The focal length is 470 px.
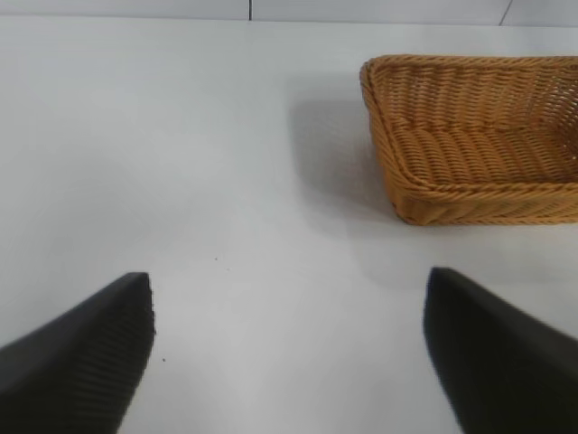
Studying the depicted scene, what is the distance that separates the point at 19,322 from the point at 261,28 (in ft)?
1.524

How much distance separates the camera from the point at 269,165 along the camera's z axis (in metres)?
0.479

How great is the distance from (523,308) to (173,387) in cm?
29.2

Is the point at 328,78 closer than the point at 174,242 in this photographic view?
No

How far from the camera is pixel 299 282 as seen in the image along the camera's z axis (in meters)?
0.397

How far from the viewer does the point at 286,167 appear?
18.87 inches

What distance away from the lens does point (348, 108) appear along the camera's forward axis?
21.60 inches

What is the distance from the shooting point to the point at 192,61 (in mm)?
579

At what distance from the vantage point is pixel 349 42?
637mm

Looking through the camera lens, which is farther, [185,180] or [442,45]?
[442,45]

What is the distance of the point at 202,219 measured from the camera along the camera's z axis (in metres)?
0.429

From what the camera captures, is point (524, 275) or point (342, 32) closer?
point (524, 275)

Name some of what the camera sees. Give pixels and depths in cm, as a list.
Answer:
- basket (452, 194): 36.1 cm

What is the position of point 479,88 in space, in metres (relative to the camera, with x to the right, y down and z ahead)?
(0.199, -0.126, 0.507)

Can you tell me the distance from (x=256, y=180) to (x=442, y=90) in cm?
22.5

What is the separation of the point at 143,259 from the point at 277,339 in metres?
0.133

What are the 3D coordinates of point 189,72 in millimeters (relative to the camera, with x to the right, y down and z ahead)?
(-127, -159, 564)

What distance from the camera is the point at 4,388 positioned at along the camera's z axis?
2.58 inches
